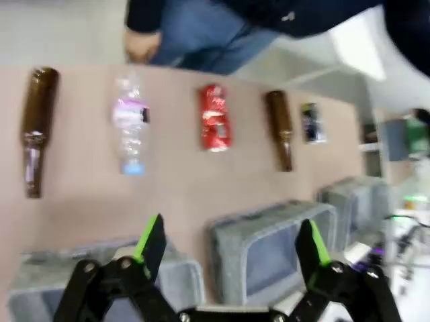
Question: camera to the red can at (214, 126) distance pls
Tell me briefly.
Answer: Somewhere near 44.3 cm.

Question: Okay, the point at (28, 19) versus the point at (366, 184): which one's closer to the camera? Tell me briefly.
Answer: The point at (366, 184).

Question: The silvery-grey can at (310, 122) is how far from the camera? Tell me briefly.
Answer: Somewhere near 62.4 cm.

Question: If I'm looking through this camera, how far away is the point at (135, 157)? Tell me briefly.
Answer: It's about 36.9 cm away.

Question: Which is nearer in depth, the point at (167, 152) or the grey basket at (353, 197)? Tell me briefly.
Answer: The point at (167, 152) is in front.

Question: How much distance lies between the point at (135, 157) and the grey basket at (353, 197), point to point? Tell me briefly.
Answer: I get 53.0 cm.

Question: Of the two, the point at (416, 96) and the point at (225, 140), which one is farther back? Tell me briefly.
Answer: The point at (416, 96), by depth.

Question: Camera distance of the point at (81, 308)? Tell me briefly.
Answer: 6.7 cm from the camera.

